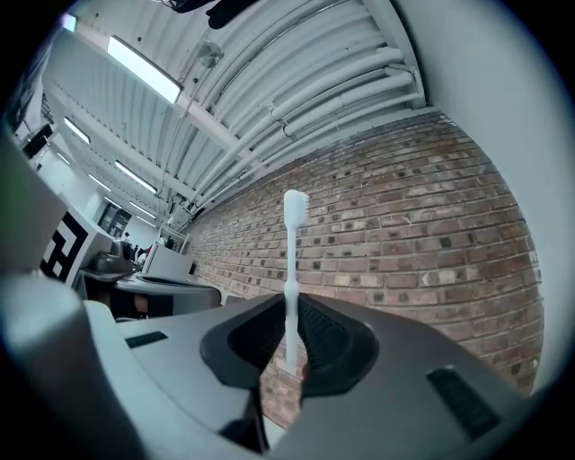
Would you say the point at (231, 208) is behind the point at (260, 214), depth-wise, from the camera's view?
yes
Q: distance between the point at (258, 243) and the point at (252, 231)? No need to be exact. Reply in plain English.
Approximately 16 centimeters.
Depth estimate for the toothbrush, please. No need to be exact. Reply in plain English.
That's 12 centimeters.
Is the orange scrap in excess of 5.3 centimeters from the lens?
I can't spot any orange scrap.
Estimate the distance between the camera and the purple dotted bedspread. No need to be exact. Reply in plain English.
The camera can't see the purple dotted bedspread from here.
